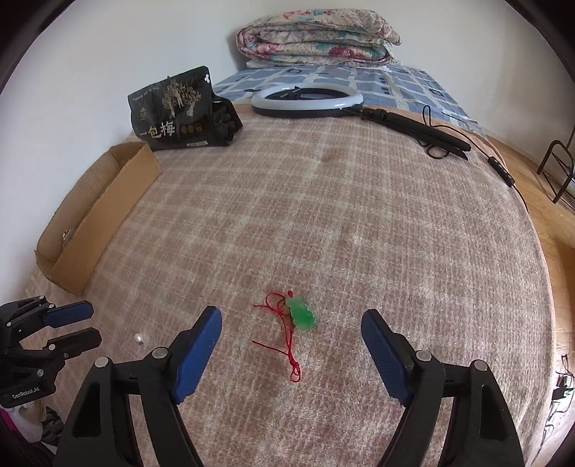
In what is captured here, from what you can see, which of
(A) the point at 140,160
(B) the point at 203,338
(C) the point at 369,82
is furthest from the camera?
(C) the point at 369,82

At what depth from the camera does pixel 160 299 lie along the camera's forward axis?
0.192 metres

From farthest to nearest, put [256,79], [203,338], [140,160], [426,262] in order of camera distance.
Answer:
[256,79], [140,160], [426,262], [203,338]

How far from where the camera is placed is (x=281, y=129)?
342 mm

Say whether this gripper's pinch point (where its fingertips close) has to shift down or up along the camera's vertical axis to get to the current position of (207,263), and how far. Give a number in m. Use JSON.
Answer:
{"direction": "up", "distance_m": 0.023}

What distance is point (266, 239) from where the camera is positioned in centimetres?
21.8

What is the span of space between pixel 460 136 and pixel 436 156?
0.143 meters

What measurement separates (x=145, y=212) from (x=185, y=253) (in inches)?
4.94

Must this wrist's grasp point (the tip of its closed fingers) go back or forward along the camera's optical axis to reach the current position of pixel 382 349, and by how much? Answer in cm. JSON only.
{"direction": "back", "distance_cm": 4.7}

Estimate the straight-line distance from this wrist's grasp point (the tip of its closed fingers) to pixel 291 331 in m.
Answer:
0.047

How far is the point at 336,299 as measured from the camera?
0.177 m

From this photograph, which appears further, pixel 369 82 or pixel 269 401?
pixel 369 82

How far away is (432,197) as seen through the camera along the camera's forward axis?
0.229 meters

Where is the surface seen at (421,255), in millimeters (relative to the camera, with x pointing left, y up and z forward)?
(-129, -5, 188)

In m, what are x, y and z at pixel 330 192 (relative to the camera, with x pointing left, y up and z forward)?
(-0.047, 0.065, 0.243)

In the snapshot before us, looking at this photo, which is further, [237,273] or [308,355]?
[237,273]

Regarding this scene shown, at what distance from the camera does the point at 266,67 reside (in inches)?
31.24

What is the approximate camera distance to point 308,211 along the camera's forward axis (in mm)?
231

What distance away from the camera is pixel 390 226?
0.688ft

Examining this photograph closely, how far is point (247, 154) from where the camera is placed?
0.308 meters

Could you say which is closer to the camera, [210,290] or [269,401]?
[269,401]

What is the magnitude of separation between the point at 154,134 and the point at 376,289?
0.460 metres

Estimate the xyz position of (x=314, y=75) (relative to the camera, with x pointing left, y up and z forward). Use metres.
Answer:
(-0.091, 0.640, 0.622)

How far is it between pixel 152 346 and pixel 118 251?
15.1 centimetres

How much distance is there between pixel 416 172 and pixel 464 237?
116mm

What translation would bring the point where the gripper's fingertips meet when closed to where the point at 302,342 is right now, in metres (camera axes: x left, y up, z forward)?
(-0.009, -0.035, 0.032)

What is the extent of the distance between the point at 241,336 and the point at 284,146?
26.9 centimetres
